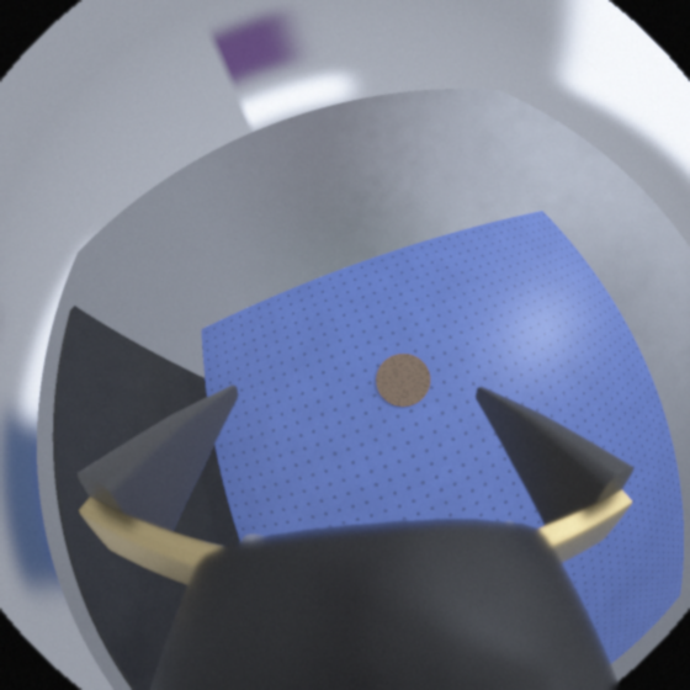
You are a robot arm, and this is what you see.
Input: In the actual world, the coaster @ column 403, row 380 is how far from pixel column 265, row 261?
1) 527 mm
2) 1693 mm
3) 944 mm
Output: 2)
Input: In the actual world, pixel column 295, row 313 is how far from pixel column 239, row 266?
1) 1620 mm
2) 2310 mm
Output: 1)
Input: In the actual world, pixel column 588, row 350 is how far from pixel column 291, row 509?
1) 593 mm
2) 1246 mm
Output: 1)
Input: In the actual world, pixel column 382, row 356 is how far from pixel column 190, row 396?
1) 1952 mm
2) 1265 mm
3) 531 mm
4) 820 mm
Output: 3)
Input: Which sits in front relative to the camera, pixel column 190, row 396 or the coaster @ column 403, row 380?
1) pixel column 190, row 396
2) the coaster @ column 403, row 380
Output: 2)
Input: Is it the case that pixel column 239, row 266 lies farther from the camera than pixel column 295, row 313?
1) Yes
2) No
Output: 1)
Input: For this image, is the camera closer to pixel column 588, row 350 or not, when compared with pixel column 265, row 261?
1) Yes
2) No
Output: 1)
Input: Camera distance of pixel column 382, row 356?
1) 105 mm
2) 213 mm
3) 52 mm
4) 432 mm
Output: 4)
